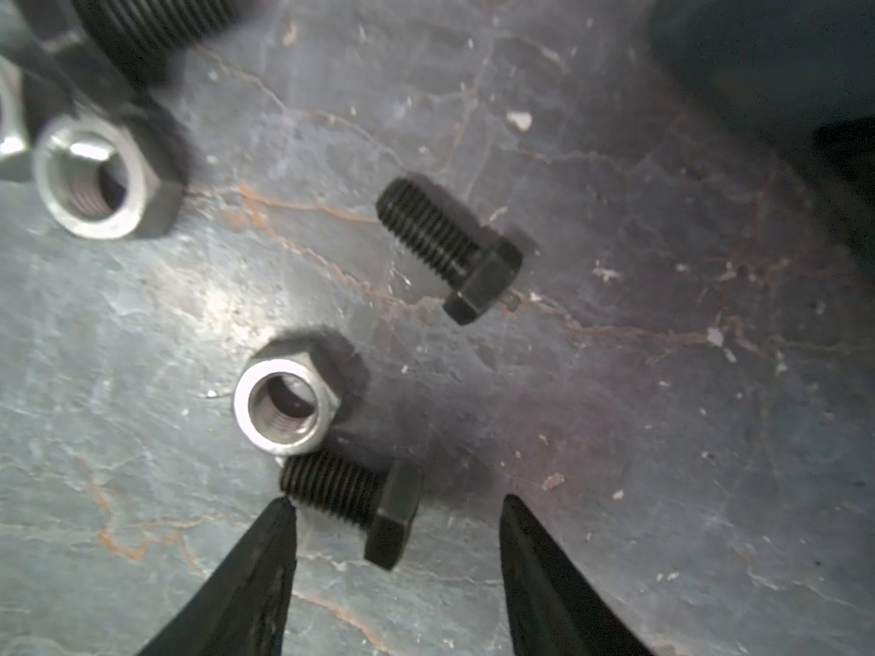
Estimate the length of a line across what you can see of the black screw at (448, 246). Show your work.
Actual span ≈ 3.2 cm
Endpoints: (388, 186), (499, 297)
Span in pixels = sqrt((499 - 388)^2 + (297 - 186)^2) = 157 px
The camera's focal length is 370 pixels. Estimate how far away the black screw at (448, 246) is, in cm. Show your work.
Distance = focal length * actual span / span in pixels = 370 * 3.2 / 157 = 7.5 cm
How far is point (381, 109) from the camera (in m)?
0.08
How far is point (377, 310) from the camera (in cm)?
9.4
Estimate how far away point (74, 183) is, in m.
0.08
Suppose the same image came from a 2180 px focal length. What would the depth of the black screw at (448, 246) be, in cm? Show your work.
Distance = focal length * actual span / span in pixels = 2180 * 3.2 / 157 = 44.4 cm
